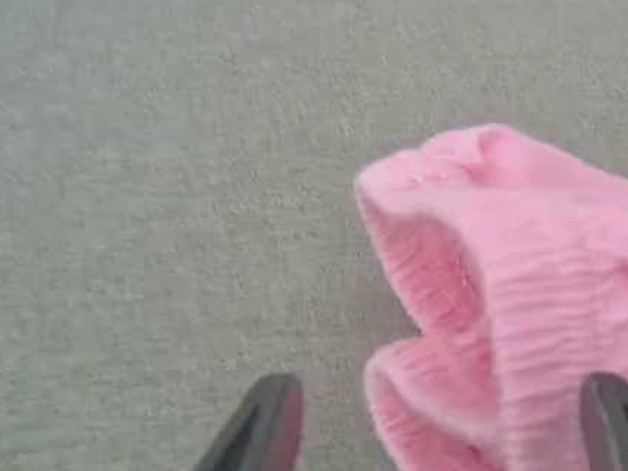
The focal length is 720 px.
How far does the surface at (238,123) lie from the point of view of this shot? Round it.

About 23 cm

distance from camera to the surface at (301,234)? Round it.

About 20 cm

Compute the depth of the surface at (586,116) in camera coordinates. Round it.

About 25 cm

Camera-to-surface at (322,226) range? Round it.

About 21 cm

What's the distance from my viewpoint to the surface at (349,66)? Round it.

About 26 cm

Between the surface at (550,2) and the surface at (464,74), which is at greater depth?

The surface at (550,2)

